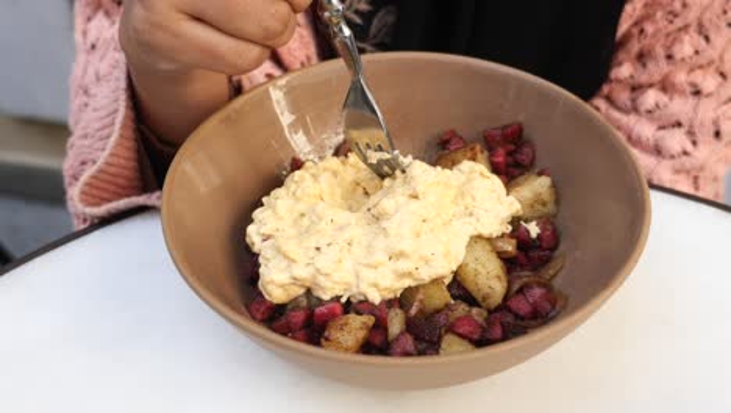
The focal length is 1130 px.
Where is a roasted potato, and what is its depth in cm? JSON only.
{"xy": [483, 272], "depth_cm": 49.6}
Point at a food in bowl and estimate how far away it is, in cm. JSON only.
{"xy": [410, 249], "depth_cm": 48.3}
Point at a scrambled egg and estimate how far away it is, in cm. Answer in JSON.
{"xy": [372, 229], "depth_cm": 49.8}
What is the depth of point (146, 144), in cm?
61.0
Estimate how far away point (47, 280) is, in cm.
53.1
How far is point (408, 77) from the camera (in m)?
0.57
